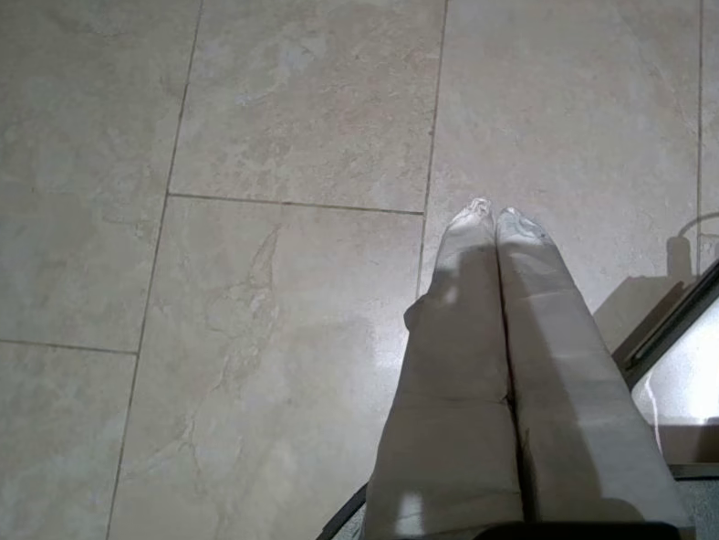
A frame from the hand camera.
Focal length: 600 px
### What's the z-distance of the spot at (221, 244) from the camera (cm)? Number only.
79.1

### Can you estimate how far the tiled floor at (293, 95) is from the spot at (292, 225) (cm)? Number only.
17.8

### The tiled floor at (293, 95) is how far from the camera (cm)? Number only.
81.0

